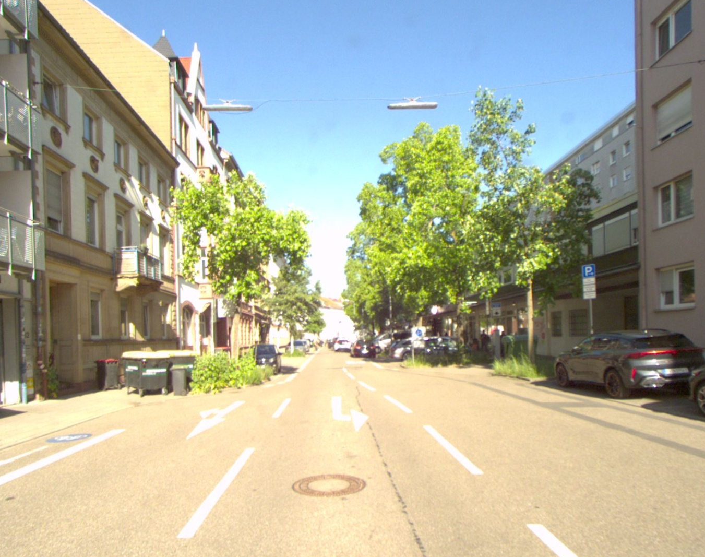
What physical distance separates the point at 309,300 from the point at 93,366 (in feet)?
80.6

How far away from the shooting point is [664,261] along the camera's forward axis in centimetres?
1639

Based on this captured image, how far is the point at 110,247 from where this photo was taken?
691 inches

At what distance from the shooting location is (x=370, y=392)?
14239 millimetres

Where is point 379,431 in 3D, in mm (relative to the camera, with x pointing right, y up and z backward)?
(460, -2720, -8180)

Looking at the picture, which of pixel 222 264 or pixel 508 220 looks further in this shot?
pixel 508 220

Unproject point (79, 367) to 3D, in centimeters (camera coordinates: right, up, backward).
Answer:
(-878, -284, -1449)

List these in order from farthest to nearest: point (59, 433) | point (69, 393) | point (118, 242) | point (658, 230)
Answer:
point (118, 242), point (658, 230), point (69, 393), point (59, 433)

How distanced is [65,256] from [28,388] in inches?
170

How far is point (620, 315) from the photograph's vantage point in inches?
1041

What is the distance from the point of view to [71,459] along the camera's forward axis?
22.5 feet

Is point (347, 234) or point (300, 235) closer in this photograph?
point (300, 235)

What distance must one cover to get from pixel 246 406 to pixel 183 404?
90.1 inches

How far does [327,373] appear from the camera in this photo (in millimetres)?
22255

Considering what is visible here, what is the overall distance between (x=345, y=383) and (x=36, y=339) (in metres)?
9.71

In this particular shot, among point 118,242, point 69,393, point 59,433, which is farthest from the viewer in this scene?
point 118,242

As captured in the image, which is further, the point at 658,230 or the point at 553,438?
the point at 658,230

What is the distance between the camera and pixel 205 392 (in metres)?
14.5

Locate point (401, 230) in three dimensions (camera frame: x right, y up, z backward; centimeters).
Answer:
(366, 351, -3827)

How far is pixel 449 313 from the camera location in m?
49.8

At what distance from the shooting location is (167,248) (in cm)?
2395

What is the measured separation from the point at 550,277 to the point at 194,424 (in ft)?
49.6

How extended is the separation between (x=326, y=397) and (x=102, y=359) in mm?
8625
